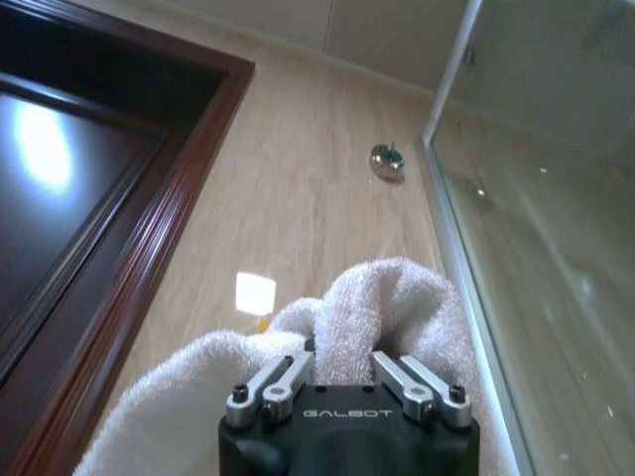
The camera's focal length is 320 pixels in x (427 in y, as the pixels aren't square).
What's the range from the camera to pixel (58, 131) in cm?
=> 79.8 cm
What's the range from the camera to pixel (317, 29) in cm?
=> 114.1 cm
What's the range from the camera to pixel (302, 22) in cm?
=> 113.0 cm
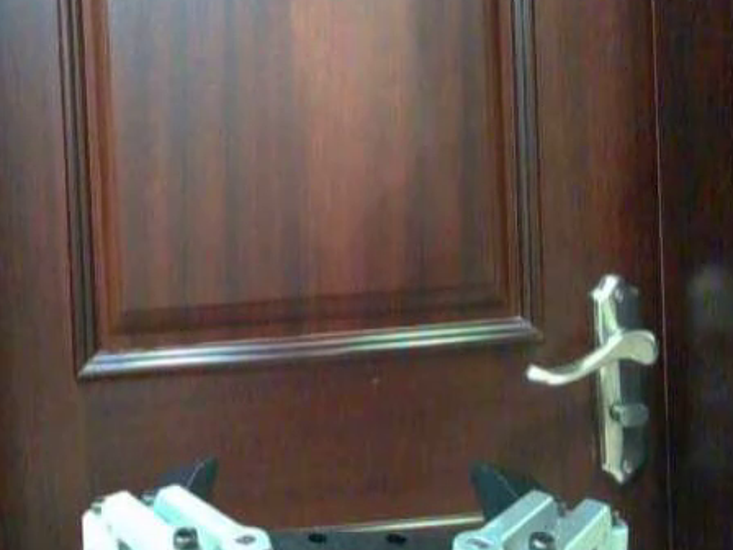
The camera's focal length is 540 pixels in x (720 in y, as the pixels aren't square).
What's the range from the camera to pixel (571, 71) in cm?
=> 56.0 cm
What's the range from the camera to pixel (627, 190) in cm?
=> 56.1 cm
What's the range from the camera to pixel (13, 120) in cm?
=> 51.1 cm
